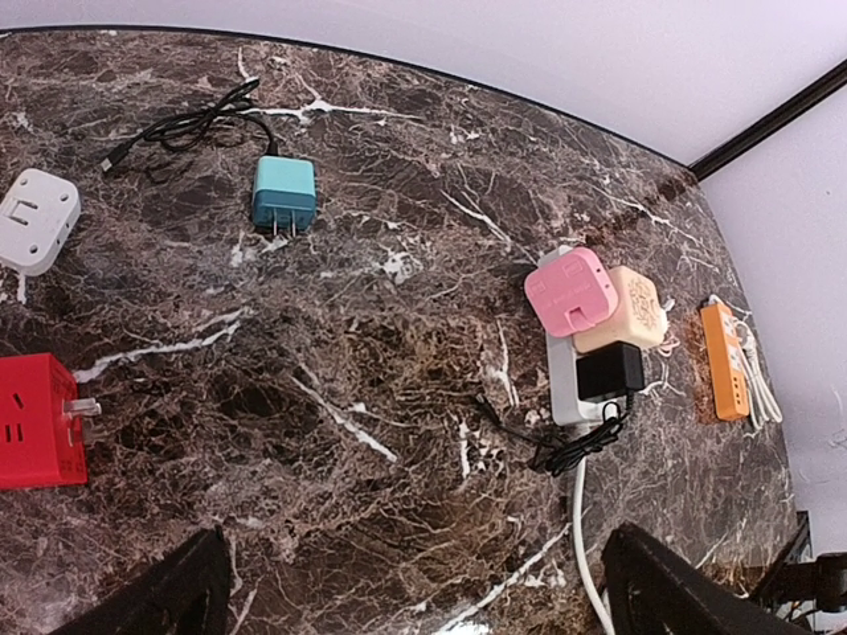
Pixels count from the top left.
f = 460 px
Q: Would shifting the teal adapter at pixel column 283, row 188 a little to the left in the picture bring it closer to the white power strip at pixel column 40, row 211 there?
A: yes
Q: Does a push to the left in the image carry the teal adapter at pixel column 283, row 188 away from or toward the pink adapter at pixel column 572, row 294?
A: away from
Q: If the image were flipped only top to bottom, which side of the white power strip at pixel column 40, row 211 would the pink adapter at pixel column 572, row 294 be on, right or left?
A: right
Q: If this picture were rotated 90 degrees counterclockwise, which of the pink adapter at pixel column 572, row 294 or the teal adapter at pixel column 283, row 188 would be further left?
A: the teal adapter
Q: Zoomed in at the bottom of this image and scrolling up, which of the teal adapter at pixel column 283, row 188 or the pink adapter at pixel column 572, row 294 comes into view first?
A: the pink adapter
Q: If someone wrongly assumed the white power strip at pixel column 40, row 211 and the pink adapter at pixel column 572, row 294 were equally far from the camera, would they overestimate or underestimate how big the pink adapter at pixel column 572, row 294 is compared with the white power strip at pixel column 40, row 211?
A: underestimate
